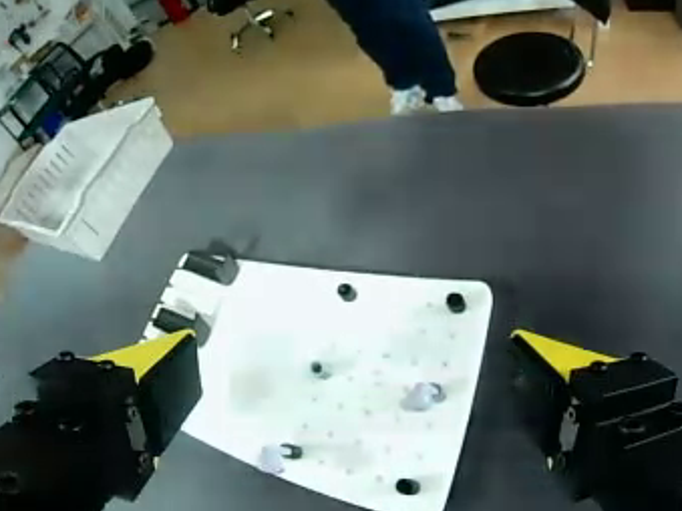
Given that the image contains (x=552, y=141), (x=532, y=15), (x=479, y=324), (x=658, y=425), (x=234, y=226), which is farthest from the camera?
(x=532, y=15)

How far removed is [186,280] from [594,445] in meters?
0.38

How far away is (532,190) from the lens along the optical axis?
299mm

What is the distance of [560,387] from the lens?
0.08 metres

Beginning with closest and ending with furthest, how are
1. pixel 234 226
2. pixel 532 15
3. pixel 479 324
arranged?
pixel 479 324 → pixel 234 226 → pixel 532 15

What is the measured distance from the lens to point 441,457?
222 mm

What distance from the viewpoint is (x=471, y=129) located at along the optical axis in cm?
35.9

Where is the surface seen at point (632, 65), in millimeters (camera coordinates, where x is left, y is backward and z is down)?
(-1125, -1235, -694)

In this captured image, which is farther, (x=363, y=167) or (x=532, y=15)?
(x=532, y=15)

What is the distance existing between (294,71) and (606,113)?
2.15 metres

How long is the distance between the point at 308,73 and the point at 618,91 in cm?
153.9

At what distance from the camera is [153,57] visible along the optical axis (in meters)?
3.67

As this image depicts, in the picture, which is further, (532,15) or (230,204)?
(532,15)

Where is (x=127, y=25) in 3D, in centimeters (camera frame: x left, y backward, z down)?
(256.3, -399.6, -257.2)

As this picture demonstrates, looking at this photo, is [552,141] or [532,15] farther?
[532,15]

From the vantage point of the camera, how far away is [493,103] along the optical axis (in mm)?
1426

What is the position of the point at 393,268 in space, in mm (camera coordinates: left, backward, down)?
(-39, -317, 10)

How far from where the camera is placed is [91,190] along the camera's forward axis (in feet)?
1.56

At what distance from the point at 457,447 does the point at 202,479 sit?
7.46 inches

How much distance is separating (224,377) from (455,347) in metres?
0.18

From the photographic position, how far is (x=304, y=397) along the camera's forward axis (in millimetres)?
281

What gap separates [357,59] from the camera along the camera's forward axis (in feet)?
6.58

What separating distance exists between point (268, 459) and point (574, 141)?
325 mm
